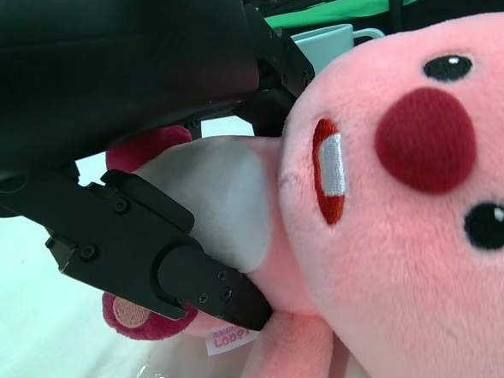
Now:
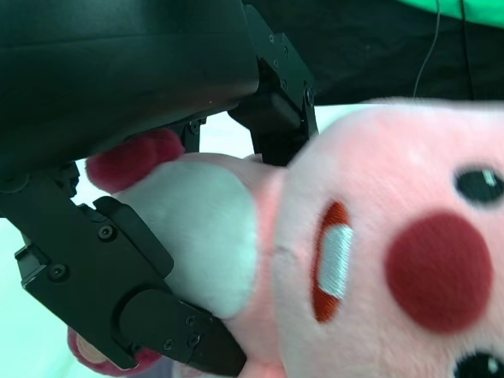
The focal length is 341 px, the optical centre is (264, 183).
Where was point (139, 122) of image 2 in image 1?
on the gripper
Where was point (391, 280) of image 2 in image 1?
moved
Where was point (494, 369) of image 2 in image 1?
moved
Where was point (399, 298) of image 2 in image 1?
moved
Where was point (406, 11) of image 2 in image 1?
out of view
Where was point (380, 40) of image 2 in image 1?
out of view
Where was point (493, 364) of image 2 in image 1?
moved
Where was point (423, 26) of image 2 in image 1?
out of view
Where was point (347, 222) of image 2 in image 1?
moved
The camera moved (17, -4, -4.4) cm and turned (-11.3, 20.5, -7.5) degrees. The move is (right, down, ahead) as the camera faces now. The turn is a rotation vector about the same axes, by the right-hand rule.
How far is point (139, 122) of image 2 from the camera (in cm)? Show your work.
Same point in image 1: it moves with the camera, so can't triangulate
Estimated depth ≈ 6.8 cm
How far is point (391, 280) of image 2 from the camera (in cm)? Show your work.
Same point in image 1: it moved, so can't triangulate
Estimated depth ≈ 6.6 cm
